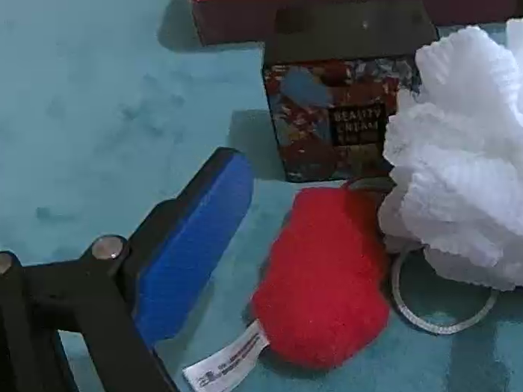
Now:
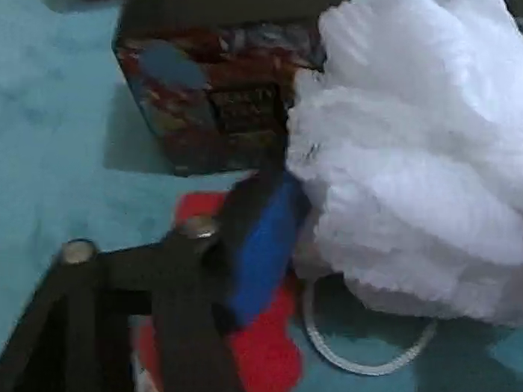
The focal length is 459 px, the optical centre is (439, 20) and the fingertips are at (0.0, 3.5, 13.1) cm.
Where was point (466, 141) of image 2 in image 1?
[516, 146]
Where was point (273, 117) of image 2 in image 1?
[377, 132]
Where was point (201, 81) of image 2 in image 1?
[326, 100]
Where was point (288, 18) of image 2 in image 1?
[397, 55]
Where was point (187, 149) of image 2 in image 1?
[304, 158]
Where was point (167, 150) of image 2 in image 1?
[286, 159]
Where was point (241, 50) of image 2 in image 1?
[361, 77]
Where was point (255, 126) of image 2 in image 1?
[362, 141]
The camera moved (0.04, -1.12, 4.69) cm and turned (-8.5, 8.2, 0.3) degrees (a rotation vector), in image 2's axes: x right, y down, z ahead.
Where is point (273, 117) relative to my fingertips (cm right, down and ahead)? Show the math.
Match in image 1: (377, 132)
Lens distortion: noticeable, but triangulation still works here
With the camera's turn undone = (377, 132) rotated by (8.5, -8.2, -0.3) degrees = (311, 64)
Disparity in y = 64 - 117 = -53 px
Pixels from centre = 64 - 20 = 44 px
Depth = (focal length * move down - pixels from centre * move ahead) / disparity = (459 * (-1.12) - 44 * 4.69) / (-53) = (-514.08 - 206.36) / (-53) = -720.44 / (-53) = 13.6 cm
Right of the camera ≈ -5.2 cm
Down from the camera ≈ 3.1 cm
Offset = (right, down, depth) - fingertips = (-5.2, 3.1, 13.6) - (0.0, 3.5, 13.1) = (-5.2, -0.4, 0.5) cm
Between the fingers? no
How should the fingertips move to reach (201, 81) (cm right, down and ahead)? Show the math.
Match in image 1: (326, 100)
Lens distortion: too large to triangulate
Depth by eye ≈ 11.4 cm
Right of the camera ≈ -6.6 cm
Down from the camera ≈ 1.7 cm
Offset = (right, down, depth) - fingertips = (-6.6, 1.7, 11.4) - (0.0, 3.5, 13.1) = (-6.6, -1.8, -1.7) cm
Between the fingers? no
